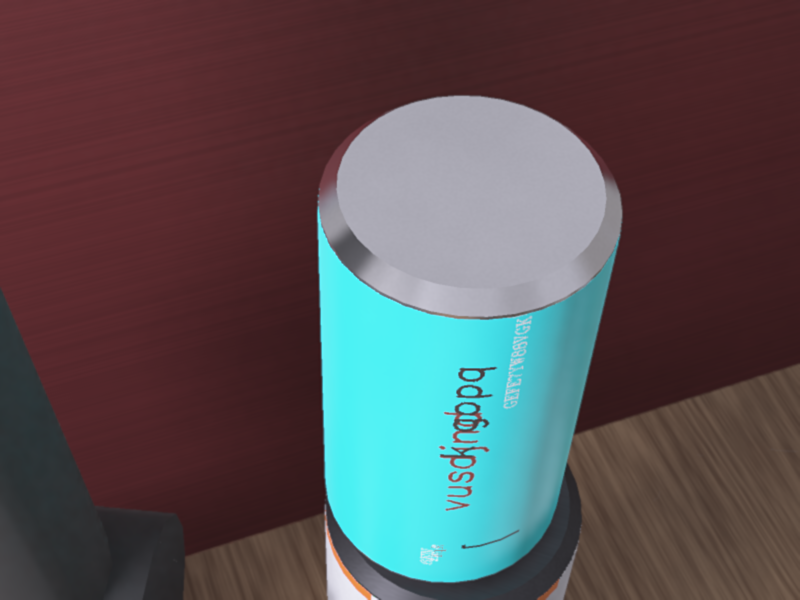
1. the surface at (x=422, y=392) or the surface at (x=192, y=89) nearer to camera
the surface at (x=422, y=392)
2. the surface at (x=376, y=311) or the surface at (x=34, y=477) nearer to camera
the surface at (x=376, y=311)
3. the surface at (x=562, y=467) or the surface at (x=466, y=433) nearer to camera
the surface at (x=466, y=433)
